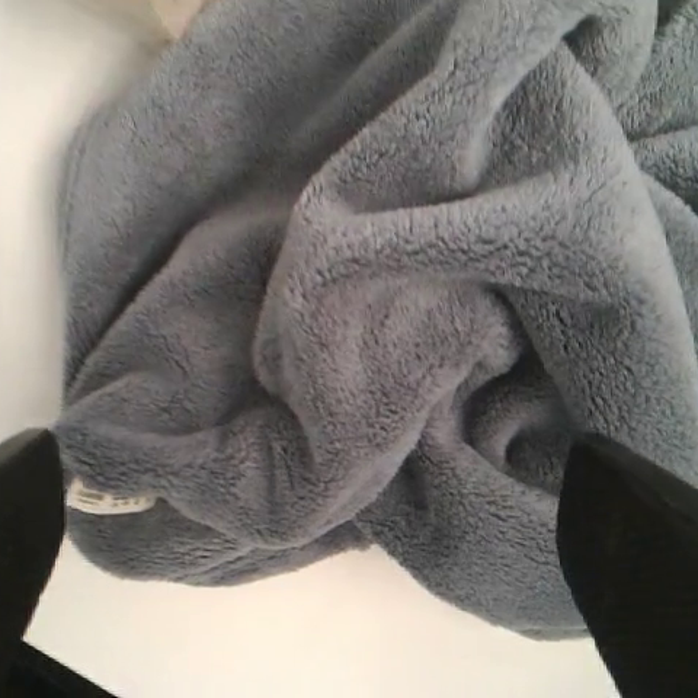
(1) The plush grey-blue fleece towel at pixel (393,246) — how far ahead of the fingertips along the approach axis?
Solution: 69 mm.
(2) For the plush grey-blue fleece towel at pixel (393,246), what's the left/right correction for the gripper?
Solution: Probably 22 mm right.
(3) Wrist camera view: which way, up or down, to aim the gripper at the plush grey-blue fleece towel at pixel (393,246)?
Solution: Up.
